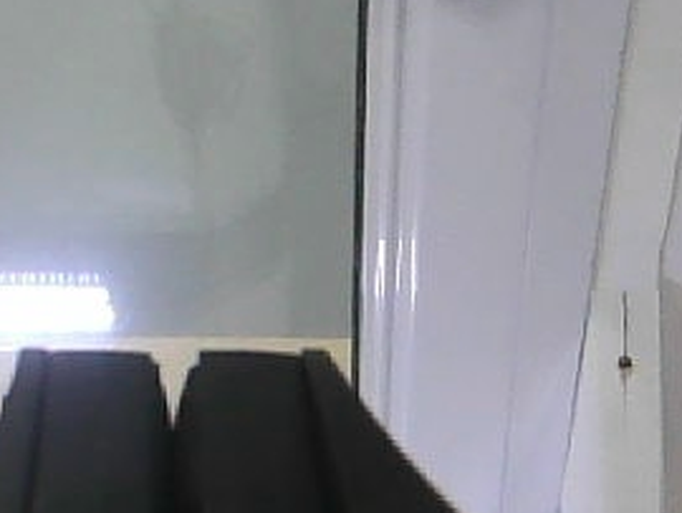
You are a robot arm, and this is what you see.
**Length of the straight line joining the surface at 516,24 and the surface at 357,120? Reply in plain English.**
Straight-line distance, the surface at 516,24 to the surface at 357,120: 3.4 inches.

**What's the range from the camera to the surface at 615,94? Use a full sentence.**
From where the picture was taken, the surface at 615,94 is about 21.6 inches away.

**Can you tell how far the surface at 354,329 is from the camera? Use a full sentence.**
Looking through the camera, the surface at 354,329 is about 25.3 inches away.

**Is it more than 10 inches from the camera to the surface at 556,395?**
yes

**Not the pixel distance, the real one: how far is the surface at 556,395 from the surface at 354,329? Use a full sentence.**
Measured in 3D, the distance from the surface at 556,395 to the surface at 354,329 is 4.1 inches.

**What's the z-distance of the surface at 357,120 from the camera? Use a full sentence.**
The surface at 357,120 has a depth from the camera of 22.5 inches.

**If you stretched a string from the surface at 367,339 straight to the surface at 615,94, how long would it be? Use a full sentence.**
The distance of the surface at 367,339 from the surface at 615,94 is about 6.7 inches.

